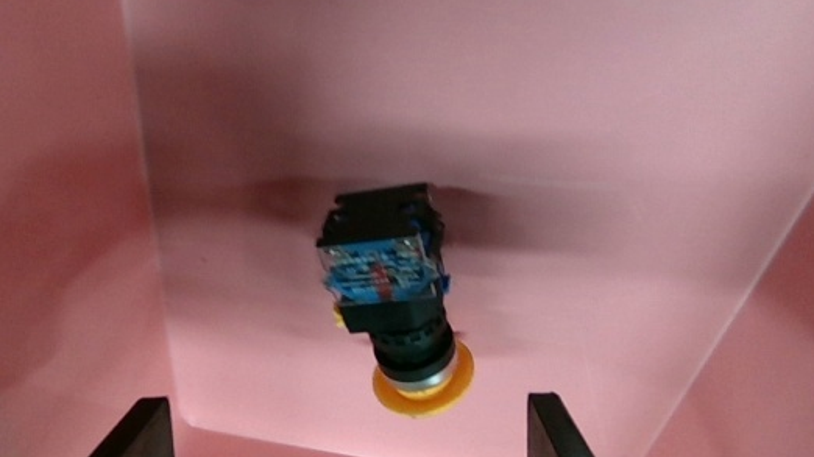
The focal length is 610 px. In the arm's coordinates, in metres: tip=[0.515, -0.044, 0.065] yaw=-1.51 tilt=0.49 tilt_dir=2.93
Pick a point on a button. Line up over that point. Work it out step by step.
Button: at (390, 295)
Going straight down, the gripper lands at: (371, 307)
Gap right in the picture ≈ 0.006 m
Gap up in the picture ≈ 0.006 m
Picture right, in the arm's axes = (cos(yaw), sin(yaw)) = (cos(-1.51), sin(-1.51)) = (0.061, -0.998)
Picture up, in the arm's axes = (-sin(yaw), cos(yaw)) = (0.998, 0.061)
Move = gap right × picture right + gap up × picture up = 0.006 × (0.061, -0.998) + 0.006 × (0.998, 0.061) = (0.006, -0.006) m
New position = tip + move = (0.515, -0.044) + (0.006, -0.006) = (0.521, -0.050) m
Length of the move = √(0.006² + (-0.006)²) = 0.008 m
Lined up before the move (within 0.02 m)? 0.008 < 0.02, so yes
